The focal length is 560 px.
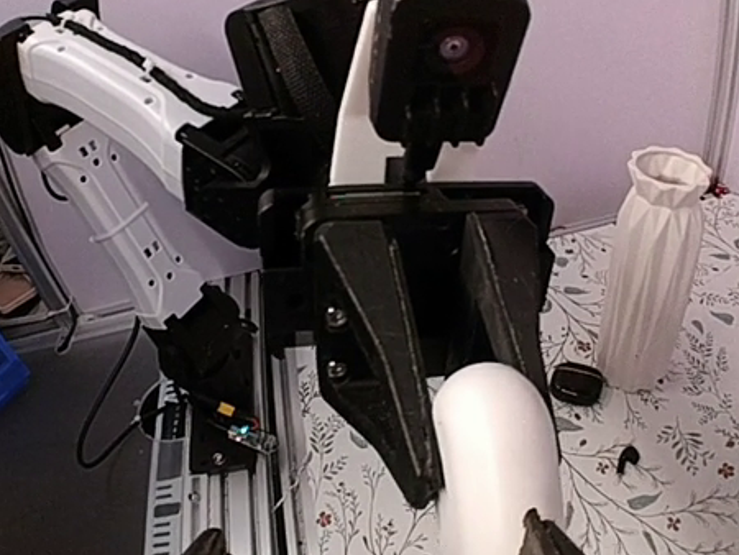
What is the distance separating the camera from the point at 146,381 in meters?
0.64

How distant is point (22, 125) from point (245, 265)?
0.43 m

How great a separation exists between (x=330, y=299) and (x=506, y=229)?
0.182ft

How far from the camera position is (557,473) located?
11.2cm

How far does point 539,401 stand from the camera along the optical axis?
0.386ft

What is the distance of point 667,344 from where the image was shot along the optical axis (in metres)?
0.48

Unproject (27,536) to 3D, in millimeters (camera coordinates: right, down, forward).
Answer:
(-367, 279, 481)

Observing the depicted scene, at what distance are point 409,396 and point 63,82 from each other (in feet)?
1.10

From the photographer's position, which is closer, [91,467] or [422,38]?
[422,38]

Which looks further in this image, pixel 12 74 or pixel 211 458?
pixel 211 458

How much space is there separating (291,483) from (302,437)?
0.06m

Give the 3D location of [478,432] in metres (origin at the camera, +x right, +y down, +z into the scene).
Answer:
(0.023, 0.032, 0.112)

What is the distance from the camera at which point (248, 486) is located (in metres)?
0.51

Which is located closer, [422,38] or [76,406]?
[422,38]

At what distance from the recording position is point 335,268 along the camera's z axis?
150 mm

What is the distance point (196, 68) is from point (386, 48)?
52.5 centimetres

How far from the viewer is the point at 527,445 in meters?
0.11

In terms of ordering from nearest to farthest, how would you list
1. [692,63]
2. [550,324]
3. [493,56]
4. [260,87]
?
[493,56] < [260,87] < [550,324] < [692,63]

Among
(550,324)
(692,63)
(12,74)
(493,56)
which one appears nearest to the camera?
(493,56)

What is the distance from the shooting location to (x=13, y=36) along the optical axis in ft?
1.03

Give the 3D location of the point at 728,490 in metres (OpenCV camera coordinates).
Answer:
(0.327, 0.196, 0.415)

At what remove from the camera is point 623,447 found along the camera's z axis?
1.563ft

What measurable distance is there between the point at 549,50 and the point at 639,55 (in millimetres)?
143
